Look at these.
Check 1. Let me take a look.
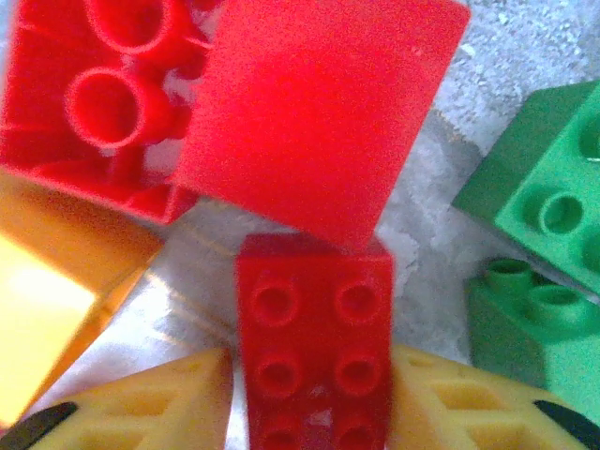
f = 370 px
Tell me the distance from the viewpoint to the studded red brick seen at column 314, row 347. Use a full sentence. The depth of the studded red brick seen at column 314, row 347 is 77 mm.
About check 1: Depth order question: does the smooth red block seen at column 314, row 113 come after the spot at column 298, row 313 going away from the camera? nope
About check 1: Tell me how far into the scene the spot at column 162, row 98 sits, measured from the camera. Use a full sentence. The spot at column 162, row 98 has a depth from the camera of 68 mm.
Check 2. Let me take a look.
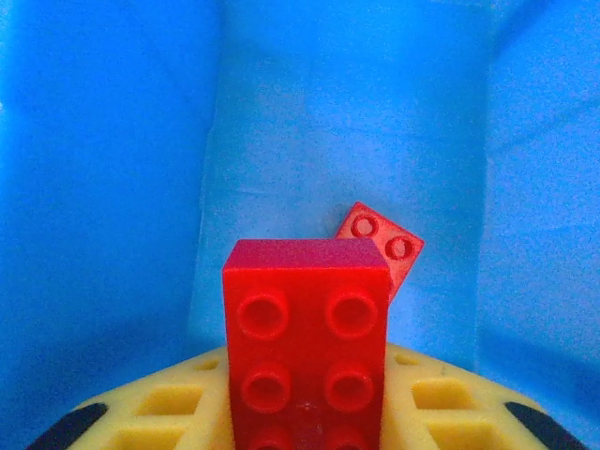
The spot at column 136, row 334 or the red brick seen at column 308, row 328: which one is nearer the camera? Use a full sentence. From the camera's viewpoint, the closer of the spot at column 136, row 334 and the red brick seen at column 308, row 328 is the red brick seen at column 308, row 328.
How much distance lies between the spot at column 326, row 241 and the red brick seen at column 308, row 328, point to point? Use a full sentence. The spot at column 326, row 241 and the red brick seen at column 308, row 328 sit about 21 mm from each other.
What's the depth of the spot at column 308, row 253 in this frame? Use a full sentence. Relative to the camera, the spot at column 308, row 253 sits at a depth of 74 mm.
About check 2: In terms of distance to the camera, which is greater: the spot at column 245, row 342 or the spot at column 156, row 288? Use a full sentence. Between the spot at column 245, row 342 and the spot at column 156, row 288, the one lying at greater depth is the spot at column 156, row 288.
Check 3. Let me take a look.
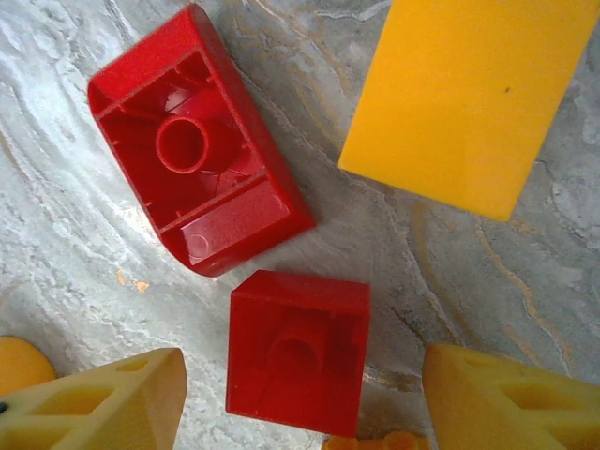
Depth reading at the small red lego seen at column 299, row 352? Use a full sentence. The z-distance from the camera to the small red lego seen at column 299, row 352 is 87 mm.
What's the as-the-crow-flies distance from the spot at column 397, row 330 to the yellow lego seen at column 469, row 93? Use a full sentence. The spot at column 397, row 330 and the yellow lego seen at column 469, row 93 are 66 mm apart.
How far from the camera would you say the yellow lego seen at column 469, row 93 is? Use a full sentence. The camera sees the yellow lego seen at column 469, row 93 at a depth of 62 mm.
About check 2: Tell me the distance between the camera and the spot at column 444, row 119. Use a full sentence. The distance from the camera to the spot at column 444, row 119 is 167 mm.
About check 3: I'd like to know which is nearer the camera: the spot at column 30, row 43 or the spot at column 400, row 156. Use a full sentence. Of the spot at column 30, row 43 and the spot at column 400, row 156, the one in front from the camera's view is the spot at column 400, row 156.
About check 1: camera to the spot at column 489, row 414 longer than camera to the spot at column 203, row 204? nope
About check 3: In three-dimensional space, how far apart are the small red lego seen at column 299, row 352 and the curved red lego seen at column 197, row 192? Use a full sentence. The direct distance between the small red lego seen at column 299, row 352 and the curved red lego seen at column 197, row 192 works out to 46 mm.
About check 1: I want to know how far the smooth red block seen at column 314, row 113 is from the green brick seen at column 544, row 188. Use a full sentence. From the smooth red block seen at column 314, row 113 to the green brick seen at column 544, row 188 it is 48 mm.
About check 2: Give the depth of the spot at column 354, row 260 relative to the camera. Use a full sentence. The image puts the spot at column 354, row 260 at a depth of 70 mm.
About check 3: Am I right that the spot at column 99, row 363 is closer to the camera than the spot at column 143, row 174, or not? nope
